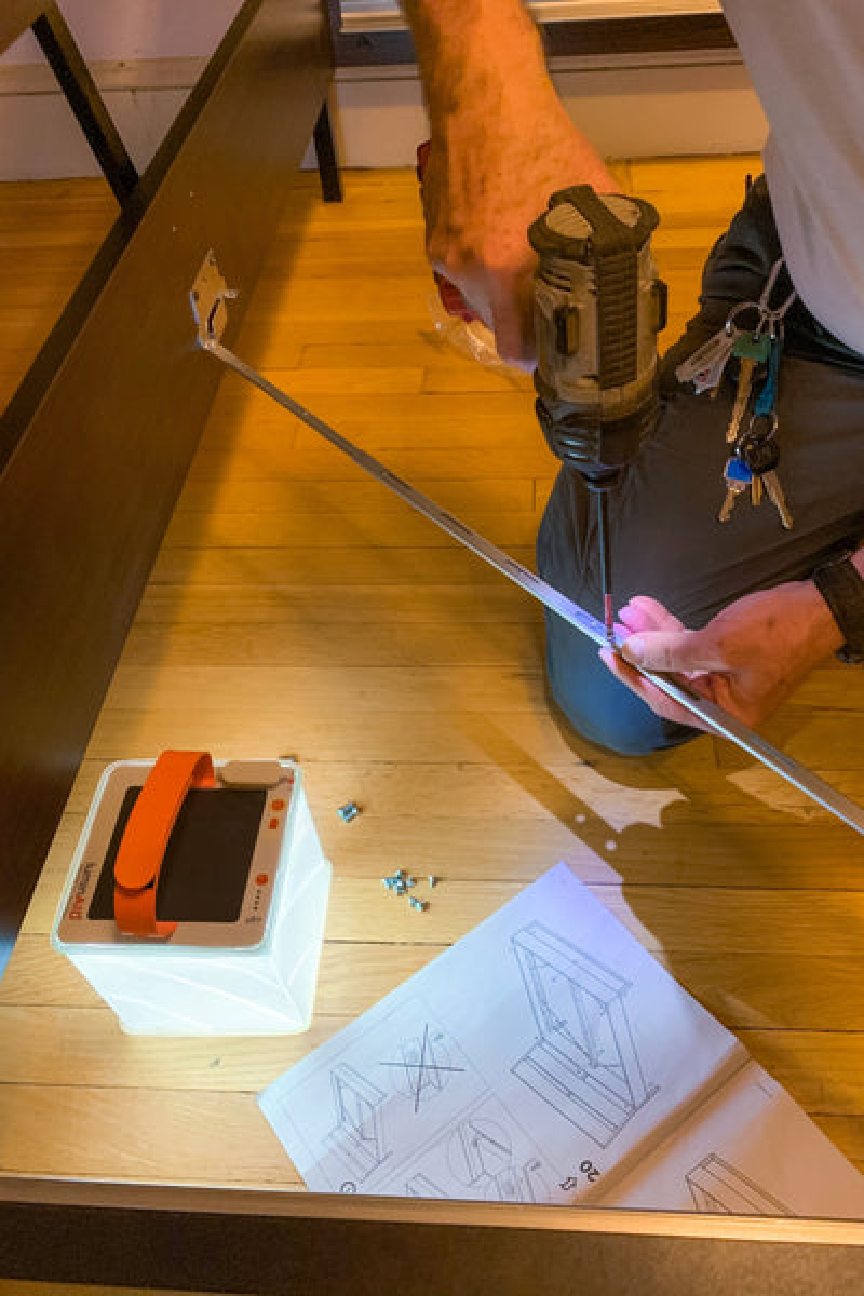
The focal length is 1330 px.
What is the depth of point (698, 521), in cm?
93.6
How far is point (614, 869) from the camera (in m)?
0.96
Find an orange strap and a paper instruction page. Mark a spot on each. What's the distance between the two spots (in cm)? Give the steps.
Orange strap: at (154, 839), depth ≈ 80.8 cm
Paper instruction page: at (506, 1063), depth ≈ 87.3 cm
Gap in the image plane ≈ 26.8 cm
Depth gap = 87.3 − 80.8 = 6.5 cm
Total distance = √(gap in the image plane² + depth gap²) = √(26.8² + 6.5²) = 27.6 cm
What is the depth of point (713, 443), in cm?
93.6
